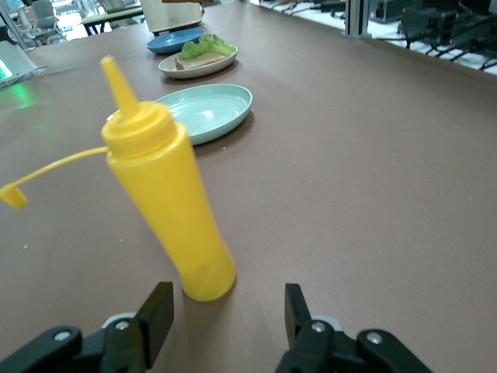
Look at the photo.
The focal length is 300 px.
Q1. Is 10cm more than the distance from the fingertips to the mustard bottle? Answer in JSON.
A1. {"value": true}

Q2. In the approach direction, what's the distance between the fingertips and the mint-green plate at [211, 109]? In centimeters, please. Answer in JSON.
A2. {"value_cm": 37.1}

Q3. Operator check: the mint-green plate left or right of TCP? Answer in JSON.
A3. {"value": "left"}

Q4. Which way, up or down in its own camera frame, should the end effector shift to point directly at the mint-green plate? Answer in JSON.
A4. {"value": "up"}

